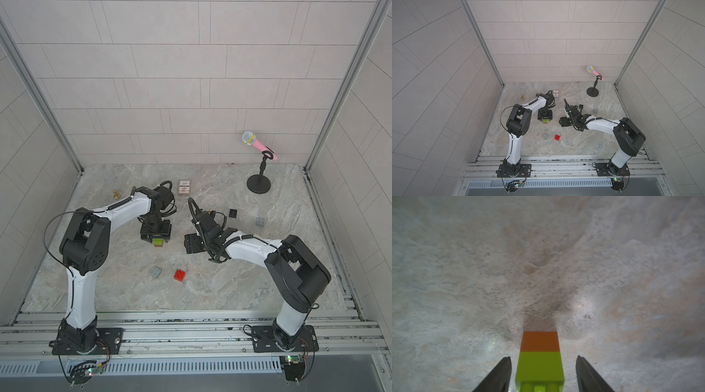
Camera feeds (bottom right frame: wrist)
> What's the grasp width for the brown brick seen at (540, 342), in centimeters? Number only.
1.5
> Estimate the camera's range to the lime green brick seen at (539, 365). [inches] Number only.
3.0
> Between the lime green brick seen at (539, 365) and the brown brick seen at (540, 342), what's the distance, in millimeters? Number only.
17
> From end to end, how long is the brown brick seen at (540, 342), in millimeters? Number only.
30
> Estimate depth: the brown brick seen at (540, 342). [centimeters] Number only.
8.9
